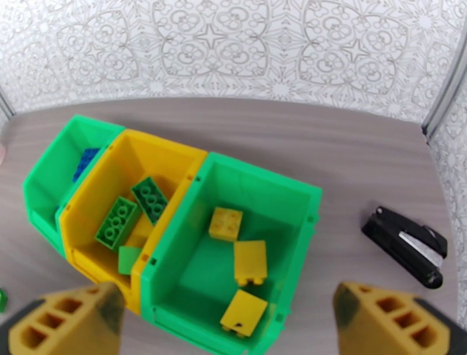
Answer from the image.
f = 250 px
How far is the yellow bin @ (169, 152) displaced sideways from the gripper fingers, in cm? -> 7.0 centimetres left.
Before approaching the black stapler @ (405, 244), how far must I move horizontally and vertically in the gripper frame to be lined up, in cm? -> It's 21.0 centimetres right and 8.9 centimetres down.
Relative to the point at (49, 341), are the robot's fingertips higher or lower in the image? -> In the image, the robot's fingertips appear higher than the point at (49, 341).
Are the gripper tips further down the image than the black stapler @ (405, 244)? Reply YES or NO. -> YES.
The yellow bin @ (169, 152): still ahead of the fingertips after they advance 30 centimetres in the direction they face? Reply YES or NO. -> NO
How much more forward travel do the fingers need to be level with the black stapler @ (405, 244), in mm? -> Something like 107 millimetres.
